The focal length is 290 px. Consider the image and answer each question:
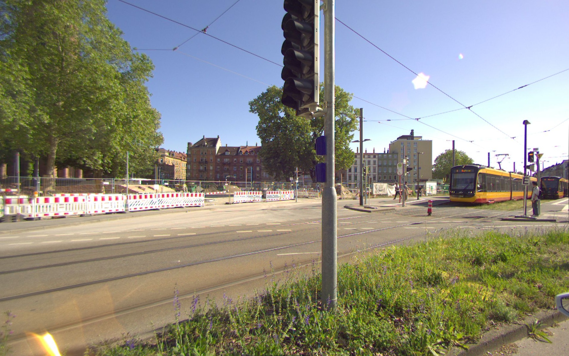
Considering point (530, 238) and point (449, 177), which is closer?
point (530, 238)

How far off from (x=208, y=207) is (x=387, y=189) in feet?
101

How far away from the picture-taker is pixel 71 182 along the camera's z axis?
188ft

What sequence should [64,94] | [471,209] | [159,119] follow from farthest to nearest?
1. [159,119]
2. [64,94]
3. [471,209]

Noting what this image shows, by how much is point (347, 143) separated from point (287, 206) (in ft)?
129

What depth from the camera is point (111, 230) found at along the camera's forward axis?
9.60 m

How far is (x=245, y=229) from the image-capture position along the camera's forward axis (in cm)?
951

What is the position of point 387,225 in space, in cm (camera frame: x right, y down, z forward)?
(373, 160, 1081)

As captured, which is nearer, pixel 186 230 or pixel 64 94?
pixel 186 230

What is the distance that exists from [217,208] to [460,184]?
20.2 m

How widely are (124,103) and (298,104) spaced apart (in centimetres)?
2976

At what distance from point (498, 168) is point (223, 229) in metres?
31.6

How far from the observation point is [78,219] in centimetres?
1213

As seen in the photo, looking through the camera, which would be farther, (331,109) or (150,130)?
(150,130)

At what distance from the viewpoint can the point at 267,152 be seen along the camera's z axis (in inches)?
2106

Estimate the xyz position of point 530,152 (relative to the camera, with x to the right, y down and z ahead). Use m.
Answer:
(13.98, -1.55, 16.71)

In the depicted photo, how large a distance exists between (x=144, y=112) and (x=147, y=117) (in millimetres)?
532

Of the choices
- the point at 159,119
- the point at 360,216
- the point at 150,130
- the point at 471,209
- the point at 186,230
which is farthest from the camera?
the point at 159,119

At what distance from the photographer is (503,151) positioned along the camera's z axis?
35.3m

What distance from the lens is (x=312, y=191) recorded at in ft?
130

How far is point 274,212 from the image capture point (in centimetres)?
1555

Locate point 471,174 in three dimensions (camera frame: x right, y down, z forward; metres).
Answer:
(15.62, -0.48, 24.72)

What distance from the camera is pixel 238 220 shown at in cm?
1192
